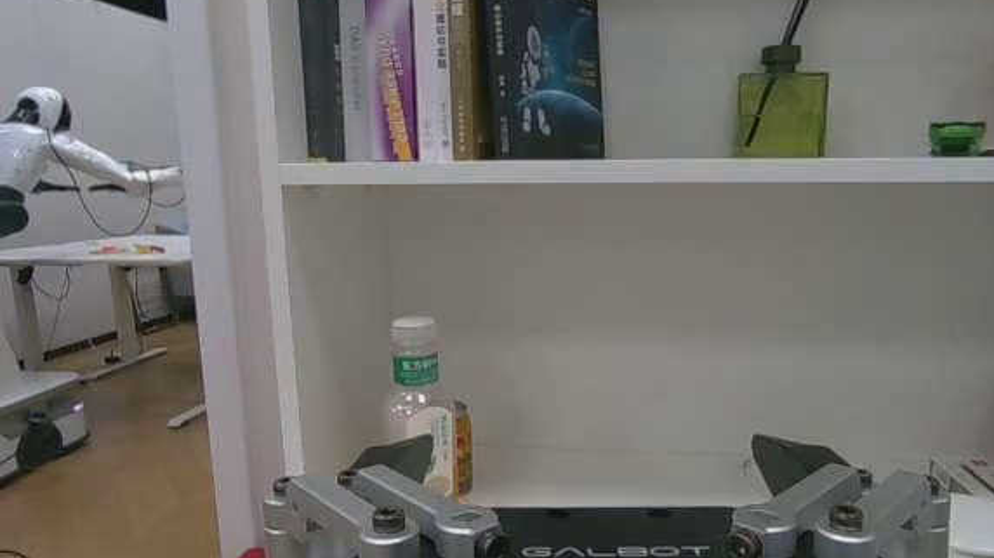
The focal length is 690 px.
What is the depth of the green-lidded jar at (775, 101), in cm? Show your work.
Real span ≈ 8.9 cm
Opposite edges: (739, 101), (828, 101)
Span in pixels = 828 - 739 = 89 px
Distance = focal length * real span / span in pixels = 690 * 8.9 / 89 = 69.0 cm
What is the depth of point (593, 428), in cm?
83.2
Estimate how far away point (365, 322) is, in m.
0.75
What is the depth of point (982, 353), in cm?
76.1
